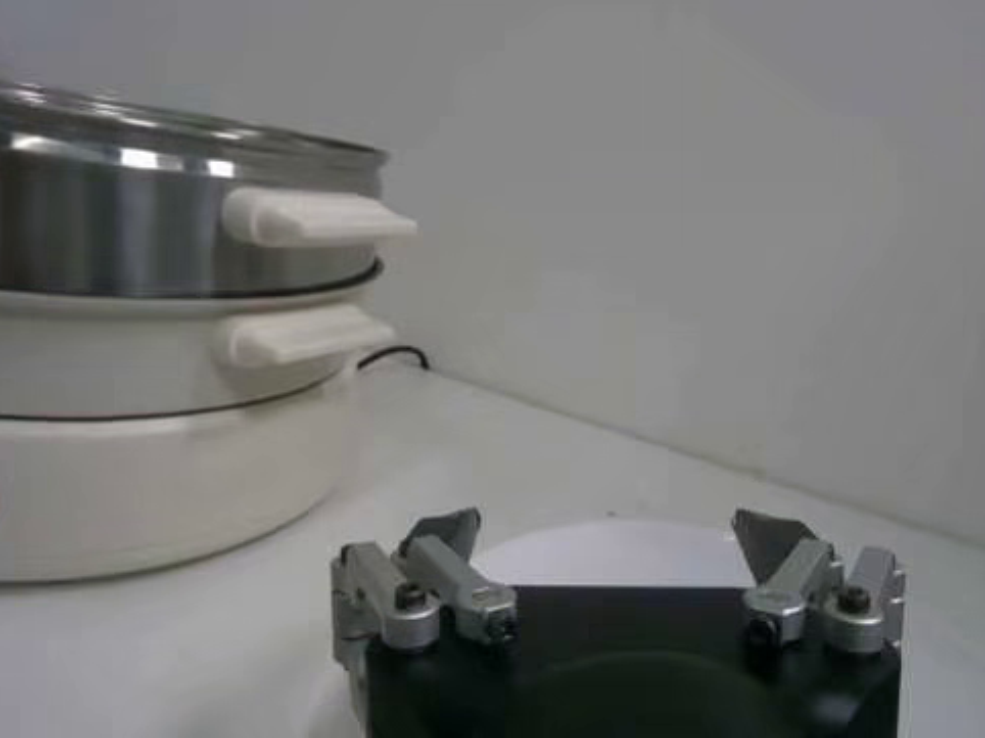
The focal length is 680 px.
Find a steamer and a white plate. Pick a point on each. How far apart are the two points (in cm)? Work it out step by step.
Steamer: pixel (103, 201), depth ≈ 27.2 cm
White plate: pixel (591, 548), depth ≈ 39.5 cm
Difference across the image ≈ 26.4 cm
Depth difference = 39.5 − 27.2 = 12.3 cm
Distance = √(difference across the image² + depth difference²) = √(26.4² + 12.3²) = 29.1 cm
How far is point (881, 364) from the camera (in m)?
0.54
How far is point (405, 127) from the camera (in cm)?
67.9
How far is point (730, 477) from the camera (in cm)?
58.1
